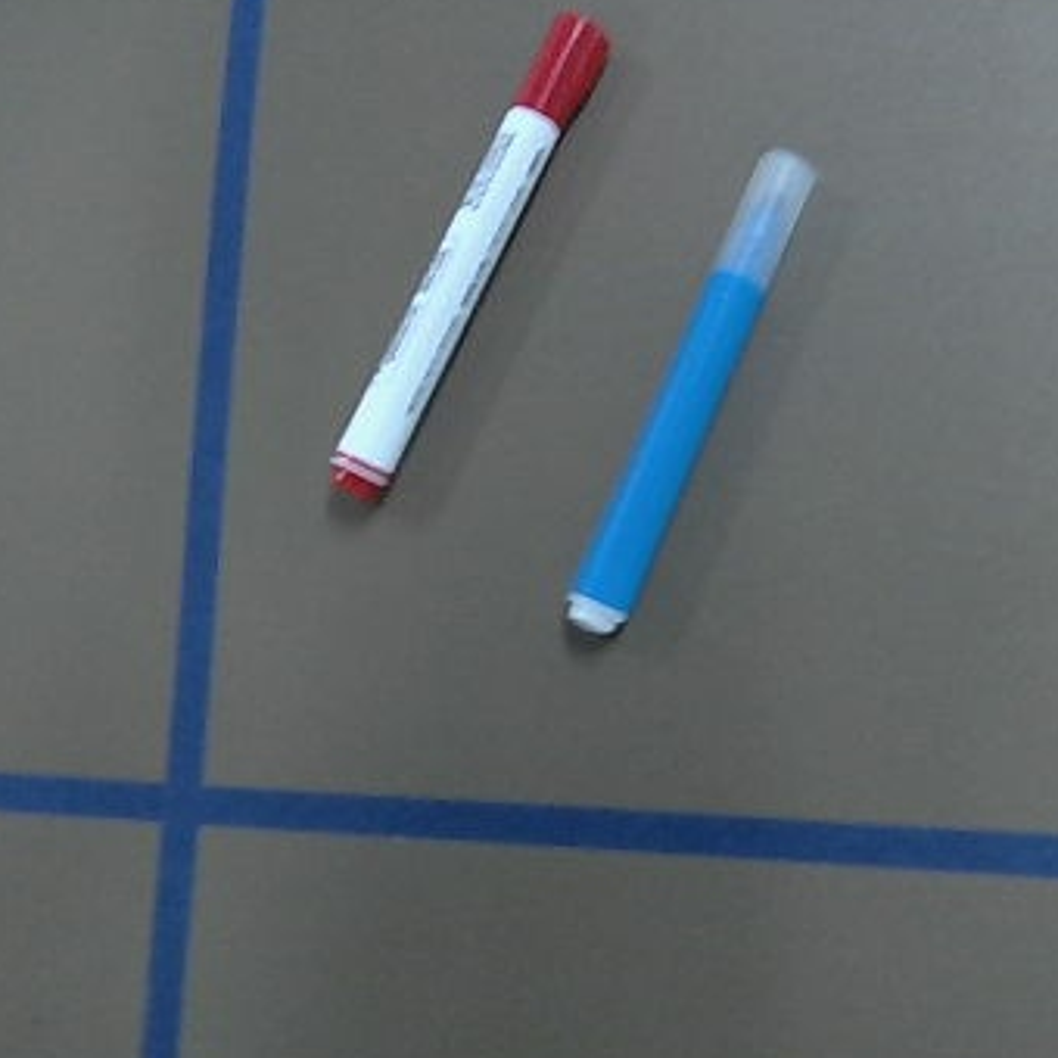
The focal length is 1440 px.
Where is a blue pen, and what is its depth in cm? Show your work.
Position in the image: (630, 530)
Edges: (589, 630), (796, 154)
Span in the image = sqrt((796 - 589)^2 + (630 - 154)^2) = 519 px
Physical span ≈ 13.4 cm
Depth = focal length * physical span / span in the image = 1440 * 13.4 / 519 = 37.2 cm
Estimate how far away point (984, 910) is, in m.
0.334
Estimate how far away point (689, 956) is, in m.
0.342
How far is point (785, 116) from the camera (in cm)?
38.5
